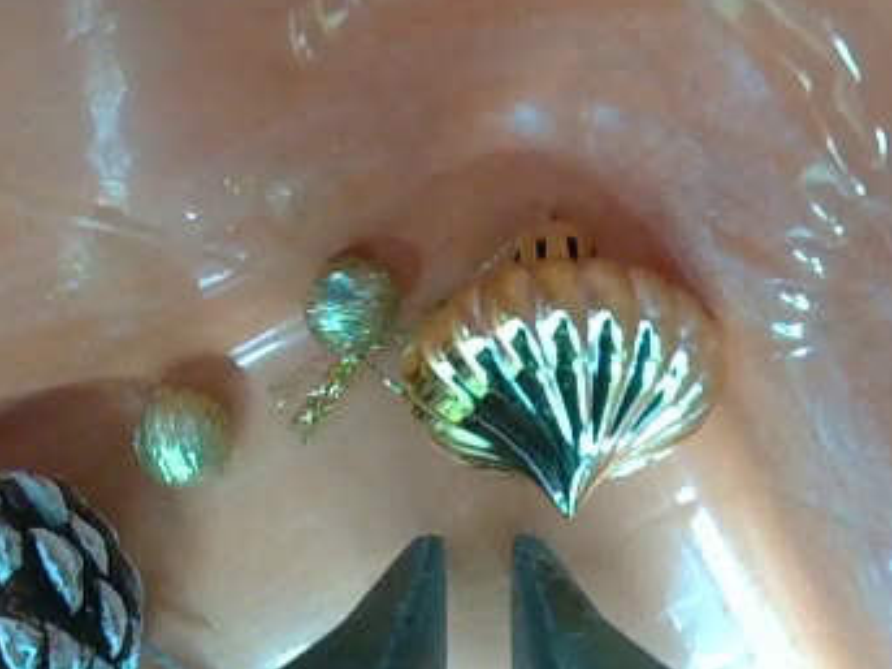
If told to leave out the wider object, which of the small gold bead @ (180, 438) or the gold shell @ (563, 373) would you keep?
the small gold bead
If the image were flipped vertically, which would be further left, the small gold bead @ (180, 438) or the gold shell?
the small gold bead
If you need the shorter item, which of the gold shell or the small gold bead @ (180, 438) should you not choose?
the gold shell
